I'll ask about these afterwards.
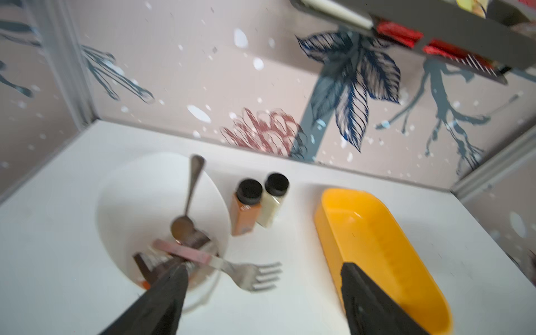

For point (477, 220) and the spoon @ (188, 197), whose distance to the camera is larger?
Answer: Point (477, 220) is more distant.
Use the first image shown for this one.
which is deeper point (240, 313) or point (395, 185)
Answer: That's point (395, 185).
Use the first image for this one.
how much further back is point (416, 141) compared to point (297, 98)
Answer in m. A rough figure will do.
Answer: 0.09 m, approximately.
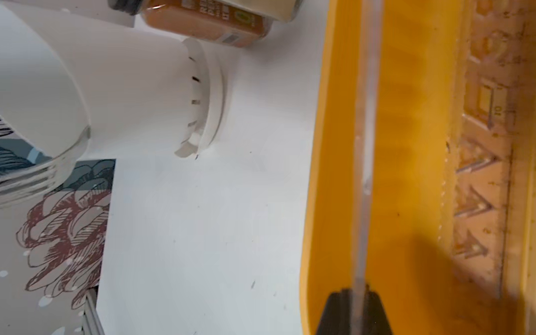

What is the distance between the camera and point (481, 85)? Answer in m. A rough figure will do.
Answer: I'd estimate 0.14 m.
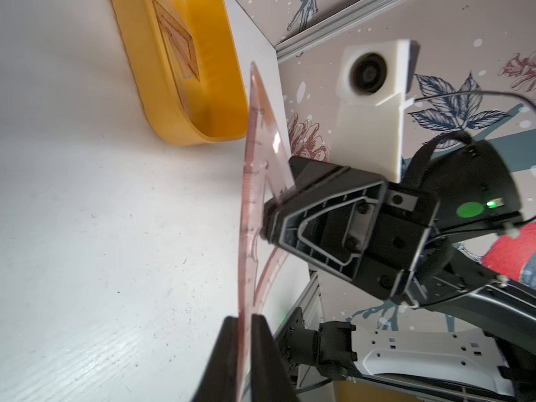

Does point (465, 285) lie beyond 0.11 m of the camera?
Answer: yes
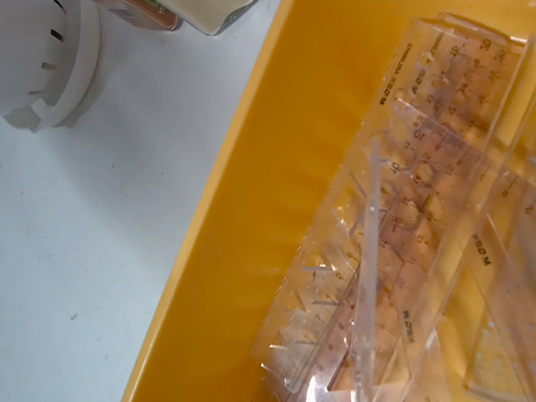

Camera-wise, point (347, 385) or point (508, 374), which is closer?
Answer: point (508, 374)
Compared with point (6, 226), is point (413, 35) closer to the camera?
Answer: yes
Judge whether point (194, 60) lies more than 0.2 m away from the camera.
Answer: yes
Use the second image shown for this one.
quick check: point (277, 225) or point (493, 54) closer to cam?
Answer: That would be point (493, 54).
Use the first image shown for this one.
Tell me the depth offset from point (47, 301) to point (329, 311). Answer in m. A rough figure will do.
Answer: 0.07 m farther.
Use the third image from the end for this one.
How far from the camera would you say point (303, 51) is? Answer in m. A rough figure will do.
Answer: Maybe 0.24 m.
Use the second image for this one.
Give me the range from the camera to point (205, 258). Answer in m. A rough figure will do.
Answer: Somewhere near 0.37 m.
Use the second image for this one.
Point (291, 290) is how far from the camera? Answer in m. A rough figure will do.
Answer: Around 0.26 m.
